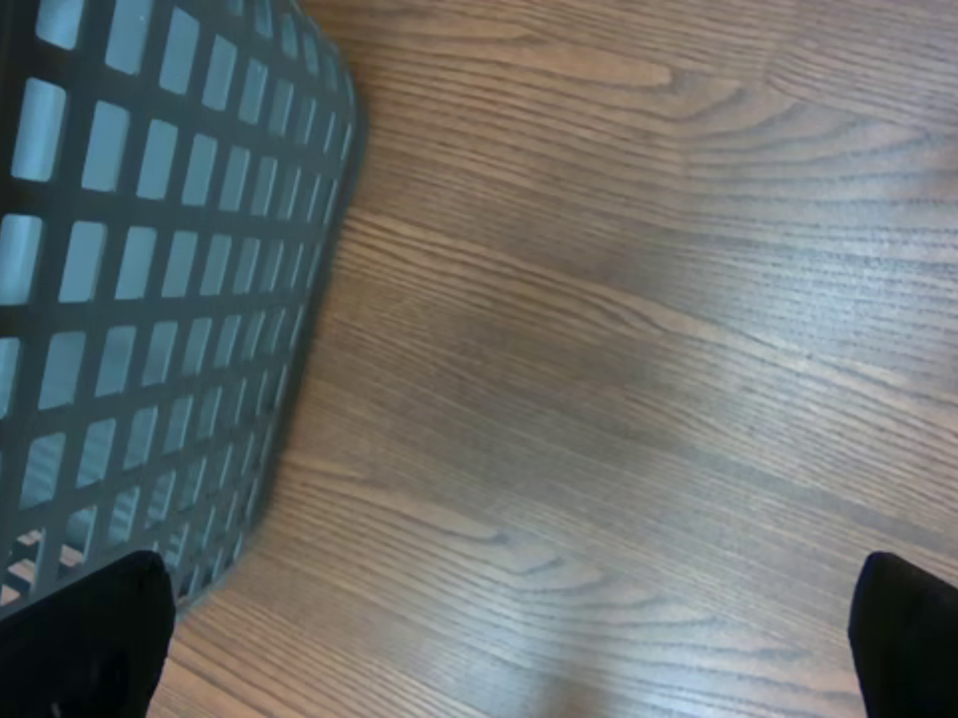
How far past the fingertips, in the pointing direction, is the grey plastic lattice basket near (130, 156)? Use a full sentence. In the gripper's forward direction, the gap from the tips to the grey plastic lattice basket near (130, 156) measures 14.0 cm.
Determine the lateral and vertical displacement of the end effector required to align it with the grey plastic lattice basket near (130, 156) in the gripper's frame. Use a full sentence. The end effector points straight at the grey plastic lattice basket near (130, 156) after shifting 11.6 cm left and 4.1 cm up.
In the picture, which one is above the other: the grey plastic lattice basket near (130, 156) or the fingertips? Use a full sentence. The grey plastic lattice basket near (130, 156) appears above the fingertips in the picture.
